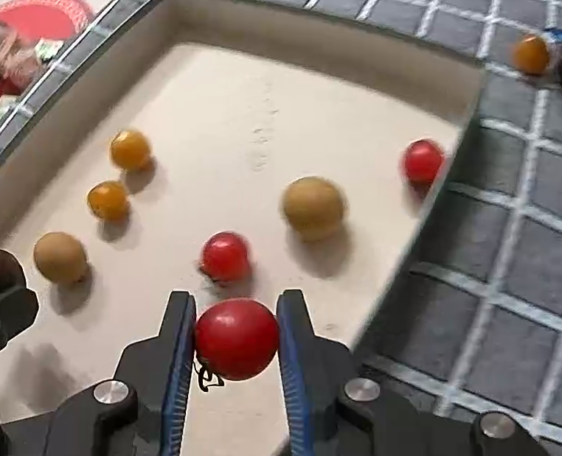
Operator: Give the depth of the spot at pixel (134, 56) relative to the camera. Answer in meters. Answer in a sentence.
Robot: The camera is separated from the spot at pixel (134, 56) by 0.268 meters.
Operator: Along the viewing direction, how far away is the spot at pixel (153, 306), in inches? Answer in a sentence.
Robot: Looking through the camera, the spot at pixel (153, 306) is about 7.7 inches away.
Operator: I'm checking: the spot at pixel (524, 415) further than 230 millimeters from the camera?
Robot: No
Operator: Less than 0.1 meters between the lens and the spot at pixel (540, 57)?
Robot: No
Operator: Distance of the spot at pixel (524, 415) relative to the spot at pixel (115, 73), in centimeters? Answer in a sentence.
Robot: The Euclidean distance from the spot at pixel (115, 73) to the spot at pixel (524, 415) measures 28.7 centimeters.
